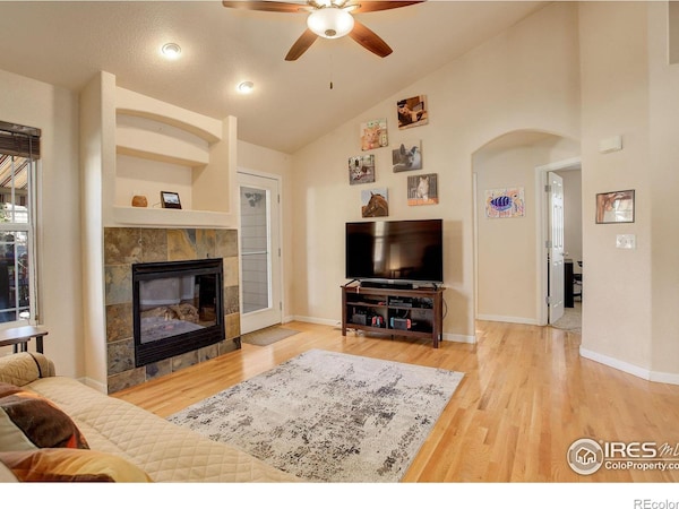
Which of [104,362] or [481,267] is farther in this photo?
[481,267]

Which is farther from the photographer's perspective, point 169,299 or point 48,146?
point 169,299

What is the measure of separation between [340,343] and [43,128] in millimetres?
3455

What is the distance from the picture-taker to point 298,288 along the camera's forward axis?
17.4 feet

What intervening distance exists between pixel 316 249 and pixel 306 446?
10.9 ft

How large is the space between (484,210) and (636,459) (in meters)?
3.77

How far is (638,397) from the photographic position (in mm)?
2502

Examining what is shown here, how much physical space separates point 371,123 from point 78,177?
328cm

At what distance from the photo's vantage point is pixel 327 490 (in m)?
1.07

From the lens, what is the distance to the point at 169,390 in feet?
9.42

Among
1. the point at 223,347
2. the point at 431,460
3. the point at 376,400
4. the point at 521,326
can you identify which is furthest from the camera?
the point at 521,326

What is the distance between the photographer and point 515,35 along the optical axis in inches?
143

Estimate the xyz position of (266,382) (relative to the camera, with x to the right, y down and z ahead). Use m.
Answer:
(-0.63, 1.11, 2.93)

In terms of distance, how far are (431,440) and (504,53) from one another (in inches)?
155

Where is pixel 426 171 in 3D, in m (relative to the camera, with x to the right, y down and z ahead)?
(1.07, -1.03, 4.16)

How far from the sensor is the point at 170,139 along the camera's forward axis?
3494mm

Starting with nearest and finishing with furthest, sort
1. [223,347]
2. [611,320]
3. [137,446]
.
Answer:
[137,446]
[611,320]
[223,347]

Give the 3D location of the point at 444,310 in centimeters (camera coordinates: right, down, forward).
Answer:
(127, 68, 407)

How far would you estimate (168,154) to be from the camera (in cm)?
347

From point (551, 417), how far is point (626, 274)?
1666 millimetres

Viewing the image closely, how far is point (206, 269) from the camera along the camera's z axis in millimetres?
3642

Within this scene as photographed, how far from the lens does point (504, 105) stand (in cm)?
370
